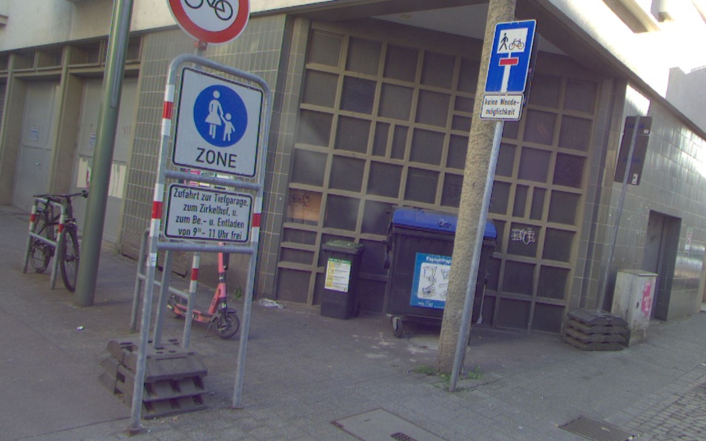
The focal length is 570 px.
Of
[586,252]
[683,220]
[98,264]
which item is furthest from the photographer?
[683,220]

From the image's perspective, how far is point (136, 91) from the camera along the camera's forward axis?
10.3 metres

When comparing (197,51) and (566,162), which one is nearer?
(566,162)

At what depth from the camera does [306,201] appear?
7742 millimetres

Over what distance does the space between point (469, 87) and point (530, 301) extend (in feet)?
9.68

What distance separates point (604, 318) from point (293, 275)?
411 centimetres

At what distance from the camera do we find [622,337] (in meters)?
7.17

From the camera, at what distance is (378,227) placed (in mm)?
7675

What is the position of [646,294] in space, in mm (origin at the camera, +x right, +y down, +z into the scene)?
(4187, 1022, 7694)

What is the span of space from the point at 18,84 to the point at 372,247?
475 inches

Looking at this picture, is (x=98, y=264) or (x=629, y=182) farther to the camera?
(x=629, y=182)

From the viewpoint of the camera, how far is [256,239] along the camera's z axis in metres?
3.97

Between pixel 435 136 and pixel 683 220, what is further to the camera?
pixel 683 220

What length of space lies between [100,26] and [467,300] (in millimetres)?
9371

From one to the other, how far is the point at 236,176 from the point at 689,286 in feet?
34.7

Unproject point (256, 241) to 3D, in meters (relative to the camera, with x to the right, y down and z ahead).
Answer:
(-0.64, 0.14, 3.97)

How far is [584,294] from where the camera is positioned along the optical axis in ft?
24.9

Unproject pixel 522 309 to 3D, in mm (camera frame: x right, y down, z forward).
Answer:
(2331, 1186, 7646)

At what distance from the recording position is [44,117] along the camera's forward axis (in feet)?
48.2

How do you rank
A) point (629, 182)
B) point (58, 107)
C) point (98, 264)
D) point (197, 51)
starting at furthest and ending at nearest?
1. point (58, 107)
2. point (197, 51)
3. point (629, 182)
4. point (98, 264)

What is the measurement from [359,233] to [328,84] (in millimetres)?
1923

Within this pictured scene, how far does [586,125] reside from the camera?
750 centimetres

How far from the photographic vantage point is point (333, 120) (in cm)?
757
